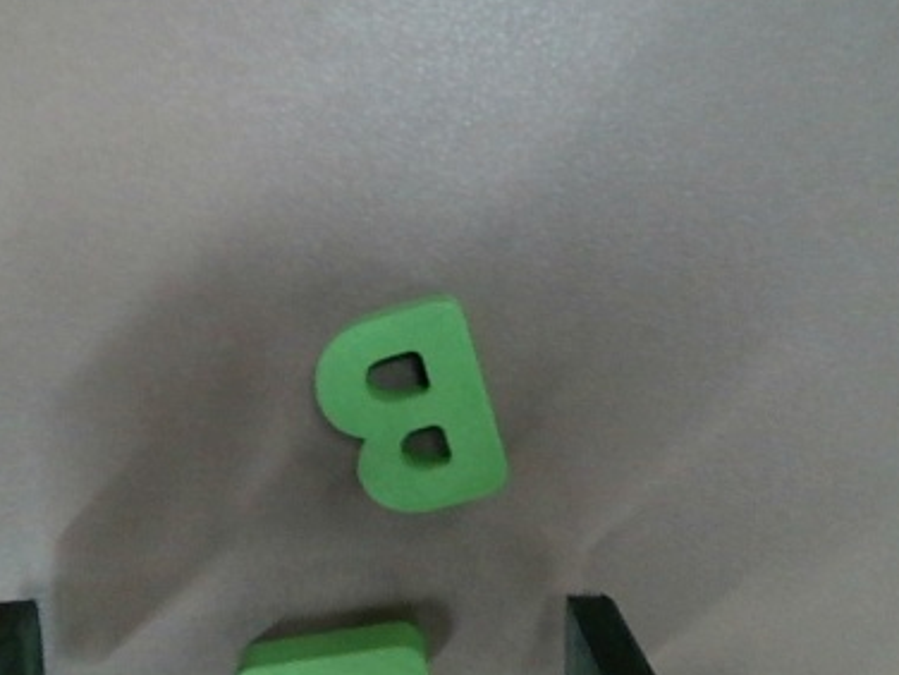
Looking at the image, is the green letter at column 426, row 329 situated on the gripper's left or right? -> right
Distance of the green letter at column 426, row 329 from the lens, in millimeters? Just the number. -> 140
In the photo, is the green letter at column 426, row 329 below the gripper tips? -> no
